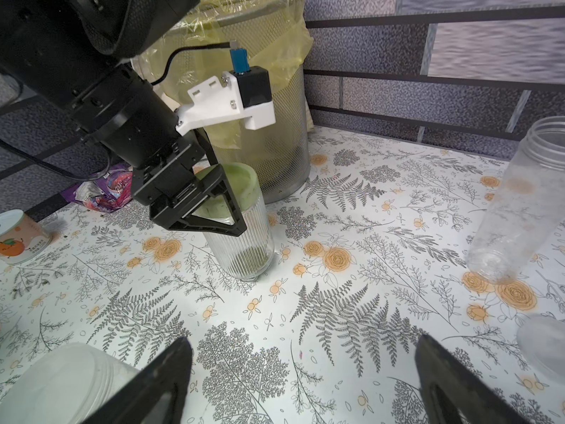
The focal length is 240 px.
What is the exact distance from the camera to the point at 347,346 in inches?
10.54

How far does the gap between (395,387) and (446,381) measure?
0.206 meters

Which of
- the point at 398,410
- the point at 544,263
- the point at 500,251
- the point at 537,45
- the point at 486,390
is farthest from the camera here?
the point at 537,45

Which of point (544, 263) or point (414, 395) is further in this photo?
point (544, 263)

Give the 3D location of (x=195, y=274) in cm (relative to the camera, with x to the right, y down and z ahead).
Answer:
(-13.5, 9.2, 38.3)

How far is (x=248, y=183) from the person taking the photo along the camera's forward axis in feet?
0.892

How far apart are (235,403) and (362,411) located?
0.132 meters

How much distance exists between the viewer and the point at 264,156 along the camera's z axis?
40.4 centimetres

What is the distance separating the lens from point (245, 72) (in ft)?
0.719

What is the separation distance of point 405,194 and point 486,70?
0.253m

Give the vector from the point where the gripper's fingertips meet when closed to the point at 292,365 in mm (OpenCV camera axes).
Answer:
(5, 111, 173)

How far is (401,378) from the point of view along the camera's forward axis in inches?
9.29

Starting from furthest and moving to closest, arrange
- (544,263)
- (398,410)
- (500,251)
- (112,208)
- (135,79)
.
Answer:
(112,208) → (544,263) → (500,251) → (398,410) → (135,79)

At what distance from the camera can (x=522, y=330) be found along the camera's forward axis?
240mm

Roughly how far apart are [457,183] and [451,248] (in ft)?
0.471

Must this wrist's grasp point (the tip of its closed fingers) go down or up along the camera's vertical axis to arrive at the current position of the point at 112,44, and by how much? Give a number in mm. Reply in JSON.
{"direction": "up", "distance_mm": 151}

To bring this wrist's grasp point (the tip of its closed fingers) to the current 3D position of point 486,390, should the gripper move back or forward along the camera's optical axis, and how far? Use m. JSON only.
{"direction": "back", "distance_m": 0.032}

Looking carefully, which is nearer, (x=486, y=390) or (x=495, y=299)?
(x=486, y=390)

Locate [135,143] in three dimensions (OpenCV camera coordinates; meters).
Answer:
(-0.117, -0.051, 0.200)

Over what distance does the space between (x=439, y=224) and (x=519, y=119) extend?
268 mm

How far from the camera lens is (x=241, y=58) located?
8.55 inches

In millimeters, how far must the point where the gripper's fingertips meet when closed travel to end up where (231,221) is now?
179

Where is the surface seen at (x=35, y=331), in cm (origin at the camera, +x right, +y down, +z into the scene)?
(-35.5, 16.2, 37.0)

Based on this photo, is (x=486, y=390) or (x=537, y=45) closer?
(x=486, y=390)

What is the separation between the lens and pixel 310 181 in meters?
0.484

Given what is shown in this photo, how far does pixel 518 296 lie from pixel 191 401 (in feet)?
1.297

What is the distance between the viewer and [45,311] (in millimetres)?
394
